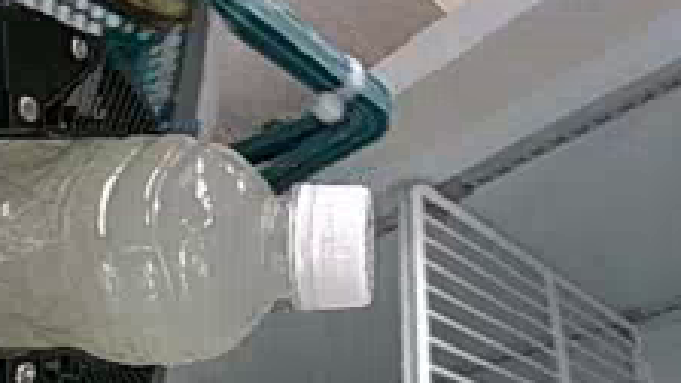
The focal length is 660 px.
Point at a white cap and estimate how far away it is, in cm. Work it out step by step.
Position in the image: (332, 244)
Endpoints: (329, 186), (329, 308)
Span in the image = 308 − 186 = 122 px
True span ≈ 2.9 cm
Distance from the camera = focal length × true span ÷ span in the image = 660 × 2.9 ÷ 122 = 15.7 cm
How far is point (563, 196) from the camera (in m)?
0.457
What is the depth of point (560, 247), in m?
0.517
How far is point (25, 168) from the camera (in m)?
0.144
